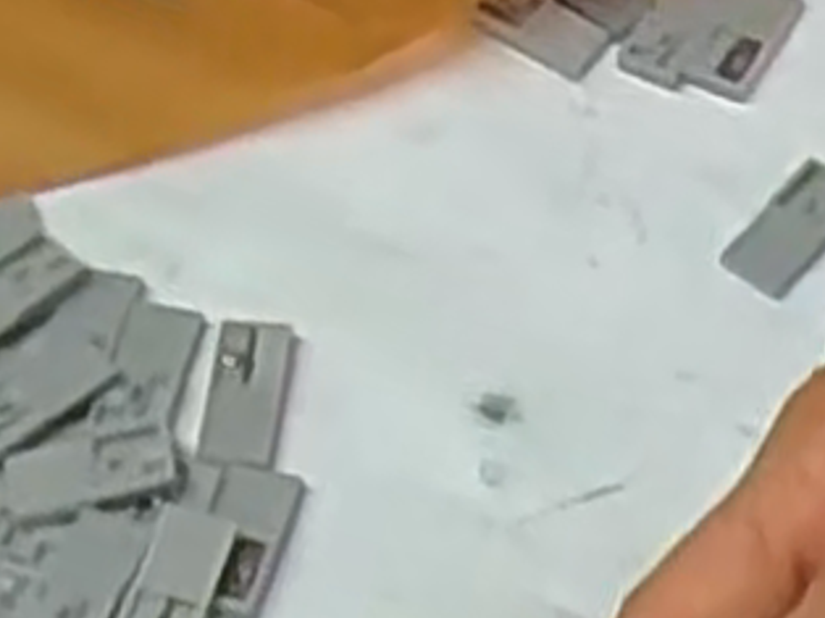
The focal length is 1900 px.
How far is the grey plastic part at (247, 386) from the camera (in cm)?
33.5
